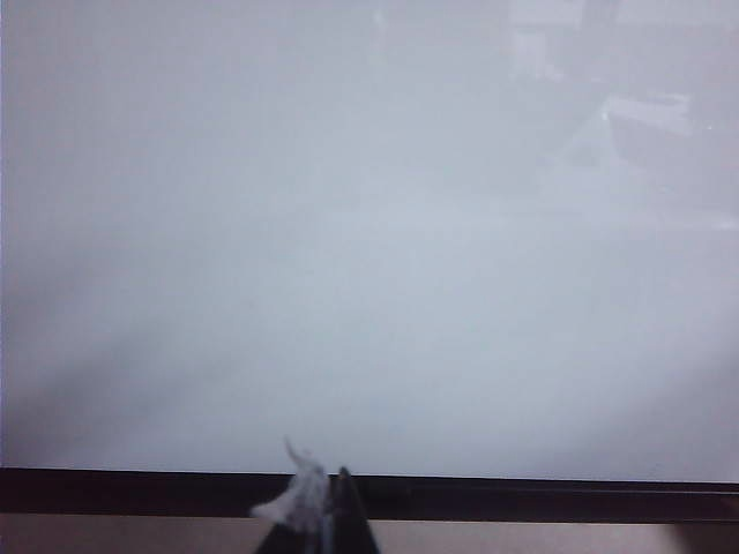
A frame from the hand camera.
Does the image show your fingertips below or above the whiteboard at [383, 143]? below
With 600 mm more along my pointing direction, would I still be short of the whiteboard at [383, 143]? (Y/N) N
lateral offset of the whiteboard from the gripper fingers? 10 mm right
